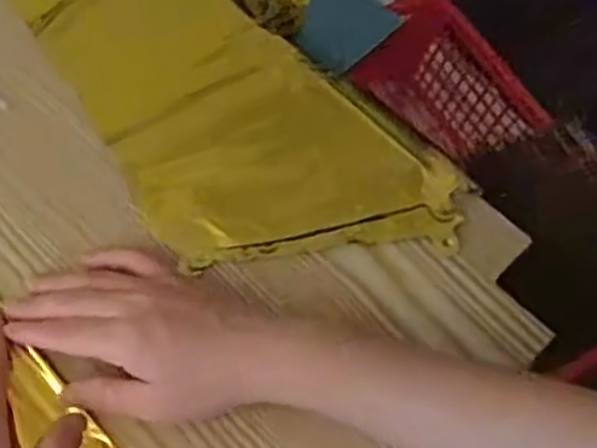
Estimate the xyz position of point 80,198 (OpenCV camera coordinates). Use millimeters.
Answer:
(-134, -15, 436)

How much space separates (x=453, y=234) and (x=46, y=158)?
10.08 inches

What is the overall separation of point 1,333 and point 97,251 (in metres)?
0.074

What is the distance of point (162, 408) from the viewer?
0.370 metres

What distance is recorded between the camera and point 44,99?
460 millimetres

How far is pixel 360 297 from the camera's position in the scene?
44.5cm

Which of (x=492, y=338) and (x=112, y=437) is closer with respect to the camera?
(x=112, y=437)

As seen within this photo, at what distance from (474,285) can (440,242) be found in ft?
0.103

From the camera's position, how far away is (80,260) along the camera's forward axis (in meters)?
0.418

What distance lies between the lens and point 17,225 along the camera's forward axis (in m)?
0.421

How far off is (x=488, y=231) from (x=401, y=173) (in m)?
0.062

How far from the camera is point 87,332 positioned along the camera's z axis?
0.366 meters

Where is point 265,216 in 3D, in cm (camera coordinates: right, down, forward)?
(-2.2, -0.5, 45.4)

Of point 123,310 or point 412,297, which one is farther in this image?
point 412,297

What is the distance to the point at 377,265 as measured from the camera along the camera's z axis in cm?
46.0

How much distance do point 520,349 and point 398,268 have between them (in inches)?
3.05

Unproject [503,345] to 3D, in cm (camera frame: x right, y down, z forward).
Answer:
(11.0, 6.7, 44.6)

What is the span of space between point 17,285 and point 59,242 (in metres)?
0.037

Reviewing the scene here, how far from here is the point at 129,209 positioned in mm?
440

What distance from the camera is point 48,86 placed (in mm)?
465
